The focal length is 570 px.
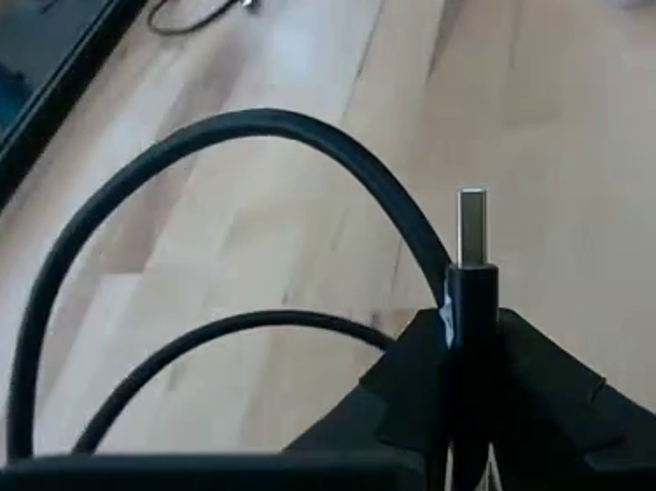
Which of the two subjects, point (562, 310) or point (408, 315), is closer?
point (562, 310)

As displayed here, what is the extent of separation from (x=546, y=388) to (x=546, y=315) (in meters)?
0.150

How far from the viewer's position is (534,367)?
0.250 feet

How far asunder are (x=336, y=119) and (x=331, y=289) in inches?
4.51

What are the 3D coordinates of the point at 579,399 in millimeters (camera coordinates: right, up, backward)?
(31, -19, -66)

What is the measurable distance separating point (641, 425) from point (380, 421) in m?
0.029

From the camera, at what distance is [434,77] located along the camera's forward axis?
31.4cm

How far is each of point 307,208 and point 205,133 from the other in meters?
0.164

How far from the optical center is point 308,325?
25.4 cm

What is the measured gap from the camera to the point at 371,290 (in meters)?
0.250

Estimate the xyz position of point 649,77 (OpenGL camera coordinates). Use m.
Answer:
(0.153, 0.080, -0.249)

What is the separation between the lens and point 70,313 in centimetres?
32.6

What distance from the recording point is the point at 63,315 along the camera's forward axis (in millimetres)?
328

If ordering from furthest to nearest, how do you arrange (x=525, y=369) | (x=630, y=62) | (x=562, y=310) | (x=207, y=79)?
1. (x=207, y=79)
2. (x=630, y=62)
3. (x=562, y=310)
4. (x=525, y=369)

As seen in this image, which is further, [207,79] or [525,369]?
[207,79]

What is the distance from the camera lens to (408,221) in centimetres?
11.3

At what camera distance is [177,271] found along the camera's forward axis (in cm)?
31.0
